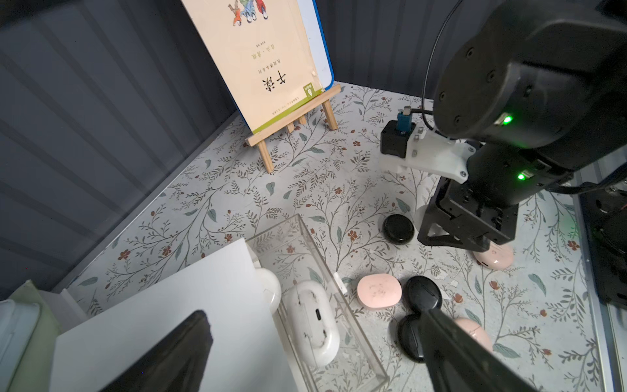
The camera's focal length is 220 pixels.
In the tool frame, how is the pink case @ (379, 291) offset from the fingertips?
8.7 cm right, 14.7 cm down, 14.1 cm forward.

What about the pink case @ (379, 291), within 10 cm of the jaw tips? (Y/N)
N.

